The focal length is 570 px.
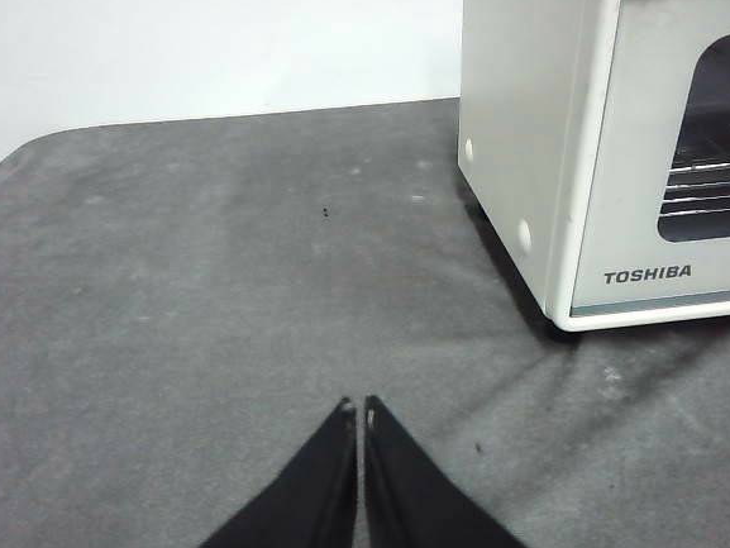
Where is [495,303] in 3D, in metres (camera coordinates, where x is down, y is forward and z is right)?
(0.017, 0.341, 0.077)

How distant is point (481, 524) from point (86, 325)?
329 millimetres

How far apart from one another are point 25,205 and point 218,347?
0.296 metres

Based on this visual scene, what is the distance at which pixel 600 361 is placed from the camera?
0.967ft

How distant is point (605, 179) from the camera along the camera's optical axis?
0.236 meters

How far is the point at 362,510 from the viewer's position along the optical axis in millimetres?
210

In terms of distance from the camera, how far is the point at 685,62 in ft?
0.695

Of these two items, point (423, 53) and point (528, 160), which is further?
point (423, 53)

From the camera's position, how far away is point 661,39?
0.207 metres

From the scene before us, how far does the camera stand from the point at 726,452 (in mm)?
244

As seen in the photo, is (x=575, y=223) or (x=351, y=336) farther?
(x=351, y=336)

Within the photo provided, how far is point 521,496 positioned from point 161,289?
25.7 centimetres

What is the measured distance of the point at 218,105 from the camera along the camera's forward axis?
2.195 ft

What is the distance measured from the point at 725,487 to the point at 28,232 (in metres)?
0.486

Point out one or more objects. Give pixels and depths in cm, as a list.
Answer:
- oven [605,149]: 22.9 cm

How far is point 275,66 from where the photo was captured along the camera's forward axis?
0.650 m

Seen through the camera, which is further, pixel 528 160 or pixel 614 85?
pixel 528 160

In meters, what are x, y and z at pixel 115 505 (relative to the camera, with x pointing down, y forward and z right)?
(0.097, 0.241, -0.104)
